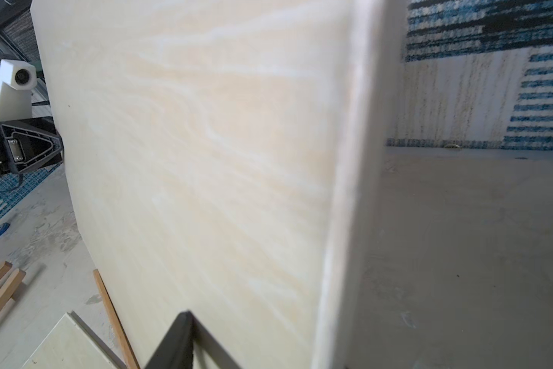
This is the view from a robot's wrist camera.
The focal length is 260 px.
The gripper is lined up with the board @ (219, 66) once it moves 0.6 cm to the left and 8.4 cm up.
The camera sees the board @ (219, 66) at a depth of 5.4 cm.
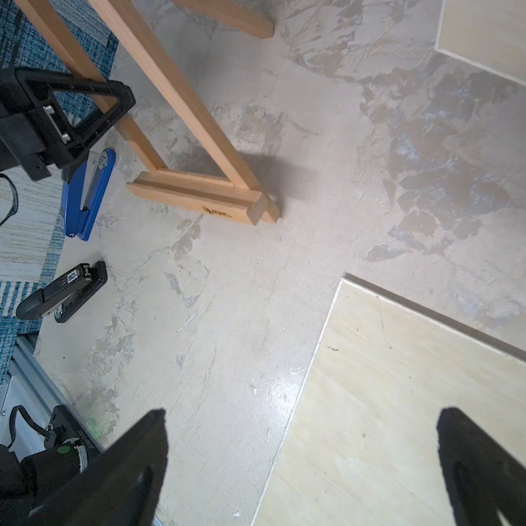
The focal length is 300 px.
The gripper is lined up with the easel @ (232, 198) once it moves 6.8 cm to the left and 1.3 cm up.
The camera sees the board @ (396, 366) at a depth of 24.6 cm.
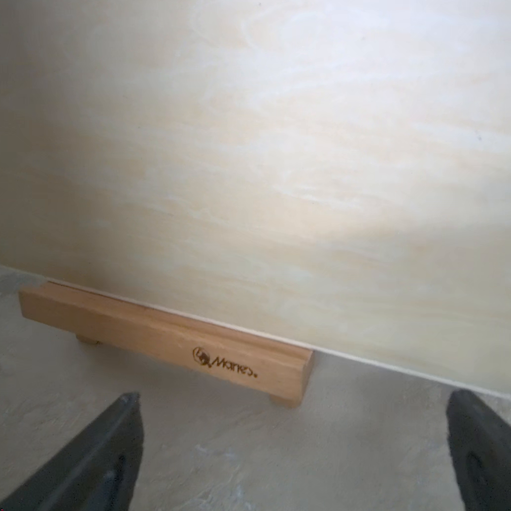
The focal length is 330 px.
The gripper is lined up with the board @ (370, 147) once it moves 3.1 cm to the right and 5.2 cm up.
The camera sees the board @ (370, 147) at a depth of 14.3 cm.
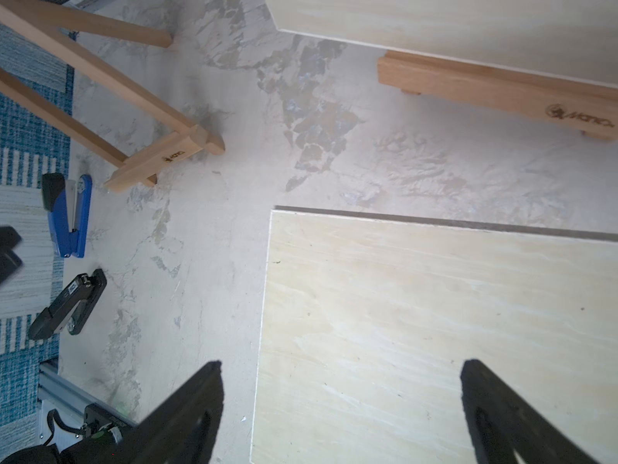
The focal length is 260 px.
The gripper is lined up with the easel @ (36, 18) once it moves 27.7 cm to the left and 14.2 cm up.
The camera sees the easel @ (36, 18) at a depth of 23.3 cm.
